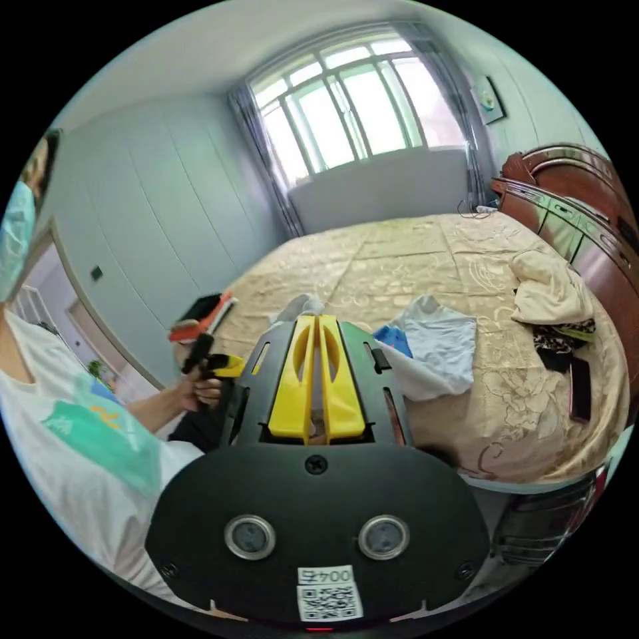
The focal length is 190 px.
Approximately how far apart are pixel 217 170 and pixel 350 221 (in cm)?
188.5

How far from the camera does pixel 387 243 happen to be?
1.062m

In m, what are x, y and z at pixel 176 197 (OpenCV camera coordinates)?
(-1.573, -1.383, 1.359)

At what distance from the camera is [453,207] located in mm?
1463

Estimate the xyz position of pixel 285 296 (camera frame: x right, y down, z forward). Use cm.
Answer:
(-18.1, -14.8, 95.9)

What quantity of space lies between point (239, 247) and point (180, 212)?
877 mm

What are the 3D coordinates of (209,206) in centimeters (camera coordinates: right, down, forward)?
(-131.4, -140.0, 169.9)

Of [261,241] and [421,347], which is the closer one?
[421,347]

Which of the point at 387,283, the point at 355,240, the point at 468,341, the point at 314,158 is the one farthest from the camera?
the point at 314,158

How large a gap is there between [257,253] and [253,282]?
4.124 feet

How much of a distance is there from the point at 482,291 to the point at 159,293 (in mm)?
2387

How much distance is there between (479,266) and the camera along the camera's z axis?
0.609 m

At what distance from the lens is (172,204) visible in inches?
53.32

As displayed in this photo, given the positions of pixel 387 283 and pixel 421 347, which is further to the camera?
pixel 387 283

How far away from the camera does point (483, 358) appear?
35.9 centimetres

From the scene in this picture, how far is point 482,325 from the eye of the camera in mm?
427

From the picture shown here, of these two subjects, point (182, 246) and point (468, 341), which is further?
point (182, 246)

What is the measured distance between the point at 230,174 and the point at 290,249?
155.2 centimetres

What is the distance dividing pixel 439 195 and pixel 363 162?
94.2cm

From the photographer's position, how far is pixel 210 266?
1.844 metres

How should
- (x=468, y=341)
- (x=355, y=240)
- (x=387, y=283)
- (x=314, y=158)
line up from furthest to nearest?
1. (x=314, y=158)
2. (x=355, y=240)
3. (x=387, y=283)
4. (x=468, y=341)

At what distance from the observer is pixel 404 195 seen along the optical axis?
1.673m

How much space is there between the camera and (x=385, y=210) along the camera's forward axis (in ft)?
6.226
